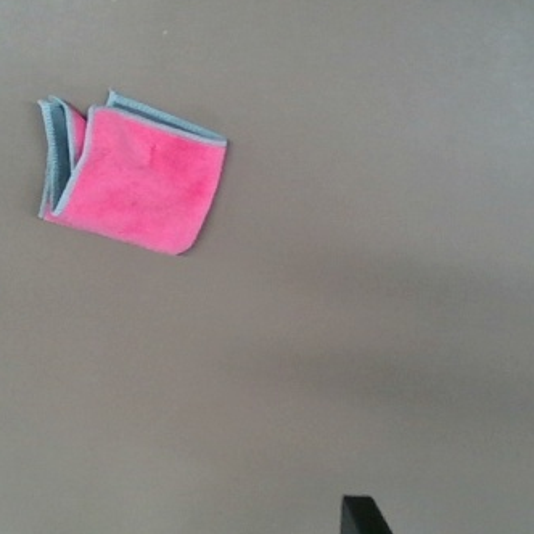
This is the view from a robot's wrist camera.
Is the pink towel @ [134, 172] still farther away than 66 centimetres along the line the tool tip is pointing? no
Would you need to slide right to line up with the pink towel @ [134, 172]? no
